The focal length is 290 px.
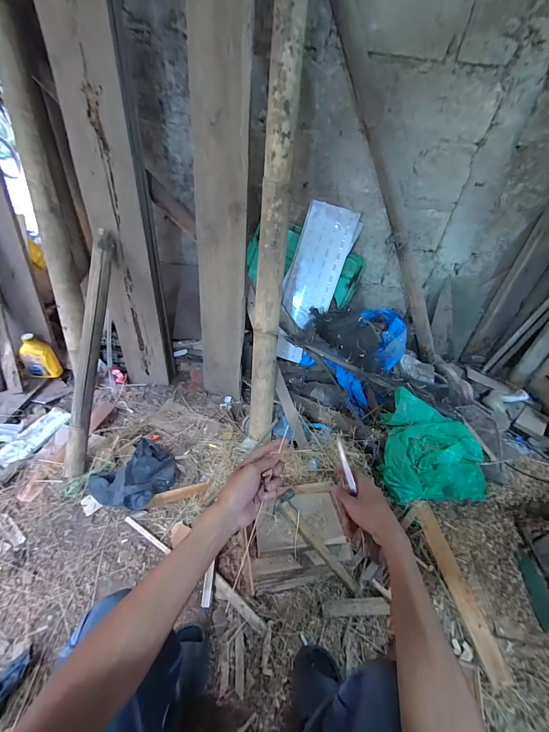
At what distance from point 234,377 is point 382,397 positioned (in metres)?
0.603

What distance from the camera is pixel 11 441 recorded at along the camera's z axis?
103.1 centimetres

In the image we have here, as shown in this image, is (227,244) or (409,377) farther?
(409,377)

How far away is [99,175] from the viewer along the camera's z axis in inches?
35.91

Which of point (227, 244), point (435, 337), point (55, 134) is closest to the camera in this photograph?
point (227, 244)

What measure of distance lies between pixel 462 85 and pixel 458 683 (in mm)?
1533

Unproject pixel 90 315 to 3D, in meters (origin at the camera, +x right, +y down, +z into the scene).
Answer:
(-0.601, -0.166, 0.961)

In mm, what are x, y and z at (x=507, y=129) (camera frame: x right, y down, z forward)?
(846, -859, 1071)

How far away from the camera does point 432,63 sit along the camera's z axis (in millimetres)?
987

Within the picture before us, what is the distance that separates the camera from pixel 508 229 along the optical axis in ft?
4.140

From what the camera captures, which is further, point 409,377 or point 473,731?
point 409,377

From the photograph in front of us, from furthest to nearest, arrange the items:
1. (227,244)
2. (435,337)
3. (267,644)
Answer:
(435,337) → (227,244) → (267,644)

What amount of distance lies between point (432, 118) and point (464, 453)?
1181mm

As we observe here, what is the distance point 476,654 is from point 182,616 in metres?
0.709

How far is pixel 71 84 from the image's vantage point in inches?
31.66

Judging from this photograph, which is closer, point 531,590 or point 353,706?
point 353,706

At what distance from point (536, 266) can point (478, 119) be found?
650mm

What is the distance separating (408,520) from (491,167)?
1.317 meters

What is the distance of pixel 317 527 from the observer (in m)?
0.713

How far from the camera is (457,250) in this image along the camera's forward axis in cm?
133.3

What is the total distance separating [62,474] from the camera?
0.960m

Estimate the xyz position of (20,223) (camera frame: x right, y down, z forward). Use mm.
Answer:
(-913, -513, 1062)

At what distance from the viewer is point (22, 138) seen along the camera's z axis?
0.877 m
